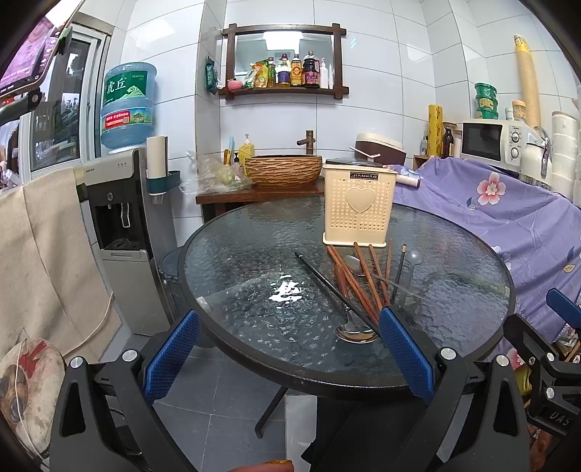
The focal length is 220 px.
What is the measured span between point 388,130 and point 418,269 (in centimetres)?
124.6

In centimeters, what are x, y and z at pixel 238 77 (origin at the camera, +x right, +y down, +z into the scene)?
(-31.9, -103.8, 107.2)

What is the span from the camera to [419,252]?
0.378 meters

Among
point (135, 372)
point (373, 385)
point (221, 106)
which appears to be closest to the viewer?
point (135, 372)

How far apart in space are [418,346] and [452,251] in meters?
0.470

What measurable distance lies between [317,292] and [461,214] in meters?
0.794

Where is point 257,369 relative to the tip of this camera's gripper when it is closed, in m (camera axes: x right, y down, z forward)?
(-0.033, 0.093, 0.071)

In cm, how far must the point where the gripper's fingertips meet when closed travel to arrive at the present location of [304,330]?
13.0

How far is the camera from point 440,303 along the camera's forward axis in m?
0.263

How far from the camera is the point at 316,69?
0.977 m

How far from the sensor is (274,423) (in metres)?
0.632

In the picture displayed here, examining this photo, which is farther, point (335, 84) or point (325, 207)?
point (335, 84)

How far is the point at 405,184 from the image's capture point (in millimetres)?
881

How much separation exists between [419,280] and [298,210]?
43.7 cm

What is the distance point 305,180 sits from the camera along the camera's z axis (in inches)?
38.72

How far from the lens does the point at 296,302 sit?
0.290 meters

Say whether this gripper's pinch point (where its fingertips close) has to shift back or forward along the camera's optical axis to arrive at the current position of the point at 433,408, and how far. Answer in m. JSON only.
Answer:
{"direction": "back", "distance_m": 0.090}

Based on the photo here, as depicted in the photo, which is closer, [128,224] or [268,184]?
[128,224]

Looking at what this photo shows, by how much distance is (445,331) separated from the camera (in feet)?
0.702

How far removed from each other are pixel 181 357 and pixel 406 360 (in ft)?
0.322

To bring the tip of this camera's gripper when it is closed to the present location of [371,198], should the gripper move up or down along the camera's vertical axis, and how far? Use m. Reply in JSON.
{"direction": "up", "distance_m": 0.121}

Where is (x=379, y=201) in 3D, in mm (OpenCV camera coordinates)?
(170, -81, 394)

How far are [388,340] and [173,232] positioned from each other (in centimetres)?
114.1

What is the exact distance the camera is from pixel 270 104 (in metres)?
1.153

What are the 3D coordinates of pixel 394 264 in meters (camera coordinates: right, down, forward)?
(0.191, 0.036, 0.375)

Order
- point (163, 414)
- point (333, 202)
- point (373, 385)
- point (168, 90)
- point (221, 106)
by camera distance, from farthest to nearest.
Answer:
point (221, 106)
point (168, 90)
point (163, 414)
point (333, 202)
point (373, 385)
